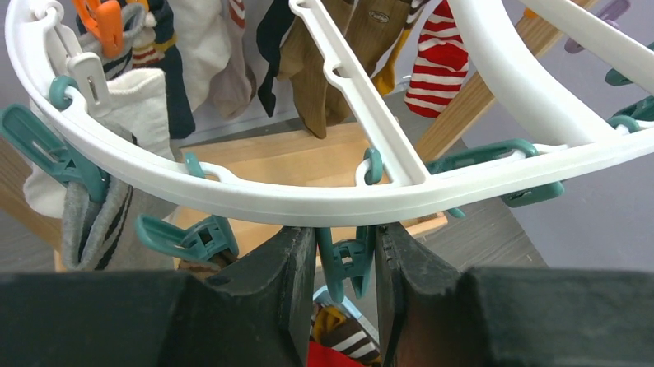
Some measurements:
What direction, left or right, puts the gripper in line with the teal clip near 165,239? left
